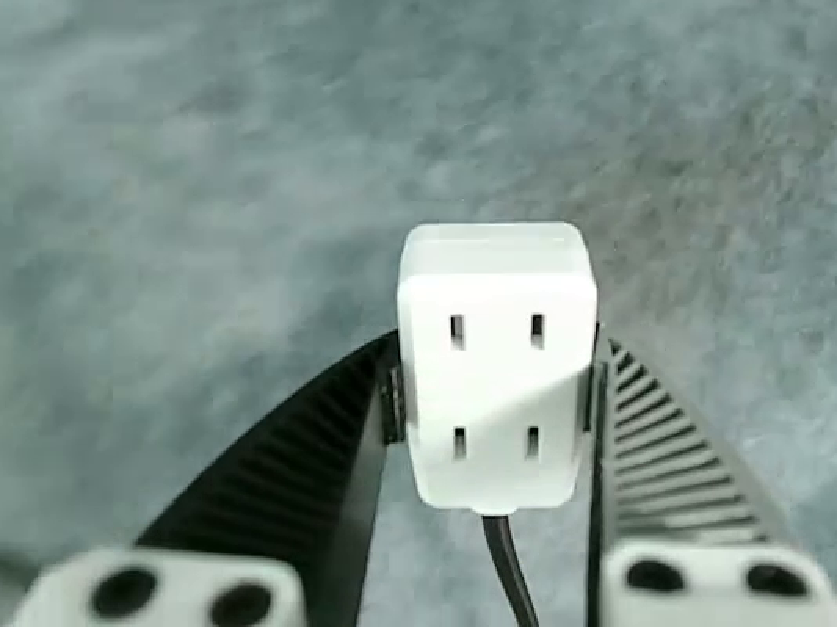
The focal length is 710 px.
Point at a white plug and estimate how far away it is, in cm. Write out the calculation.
Location: (497, 298)
Opposite edges: (403, 369), (588, 369)
Span in the image = 588 - 403 = 185 px
True span ≈ 3.0 cm
Distance from the camera = focal length × true span / span in the image = 710 × 3.0 / 185 = 11.5 cm
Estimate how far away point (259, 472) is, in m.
0.09
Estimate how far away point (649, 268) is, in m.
0.16
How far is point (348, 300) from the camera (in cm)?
14.9
